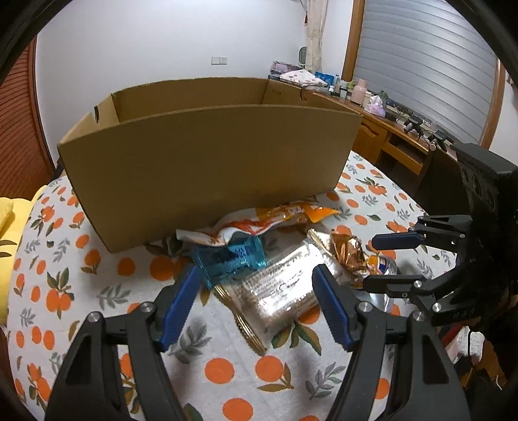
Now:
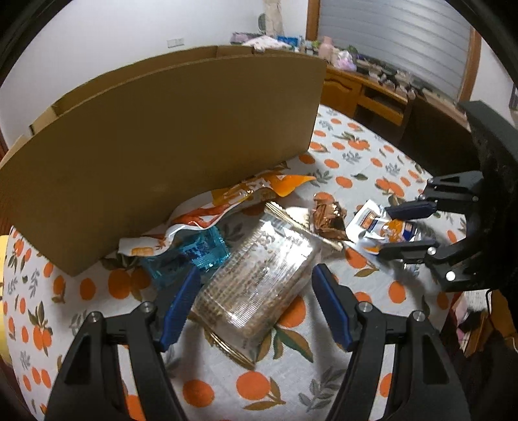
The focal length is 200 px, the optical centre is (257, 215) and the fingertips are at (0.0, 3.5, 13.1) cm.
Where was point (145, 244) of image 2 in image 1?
[199, 237]
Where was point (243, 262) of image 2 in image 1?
[283, 268]
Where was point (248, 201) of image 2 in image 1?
[286, 221]
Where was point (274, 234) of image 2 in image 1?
[307, 249]
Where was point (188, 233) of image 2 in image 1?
[239, 236]
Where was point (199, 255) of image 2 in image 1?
[246, 254]
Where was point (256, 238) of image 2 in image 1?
[292, 252]
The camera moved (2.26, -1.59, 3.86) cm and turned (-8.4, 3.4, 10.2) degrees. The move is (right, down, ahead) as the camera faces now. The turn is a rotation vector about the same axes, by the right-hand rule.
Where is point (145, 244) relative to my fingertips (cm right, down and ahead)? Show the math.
In image 1: (199, 237)
Lens distortion: too large to triangulate
Depth ≈ 12.0 cm
Right of the camera ≈ -7.7 cm
Down from the camera ≈ 2.0 cm
Offset = (right, down, depth) − fingertips = (-7.7, 2.0, 12.0) − (0.0, 3.5, 13.1) = (-7.7, -1.5, -1.1) cm
Is that point where the fingertips would close? no
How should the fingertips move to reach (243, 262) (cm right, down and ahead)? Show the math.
In image 1: (283, 268)
Lens distortion: small
With the camera's turn undone = (283, 268) rotated by (8.4, -3.4, -10.2) degrees = (277, 233)
Shift in x = 277 − 243 = 34 px
Pixels from centre = 277 − 257 = 20 px
Depth = (focal length × move right − pixels from centre × move ahead) / shift = (200 × 2.26 − 20 × 3.86) / 34 = (452 − 77.2) / 34 = 374.8 / 34 = 11.0 cm
Right of the camera = (x − centre x) × depth / focal length = (243 − 257) × 11.0 / 200 = -0.8 cm
Down from the camera = (y − centre y) × depth / focal length = (262 − 215) × 11.0 / 200 = 2.6 cm
Offset = (right, down, depth) − fingertips = (-0.8, 2.6, 11.0) − (0.0, 3.5, 13.1) = (-0.8, -0.9, -2.1) cm
Is that point where the fingertips would close? maybe
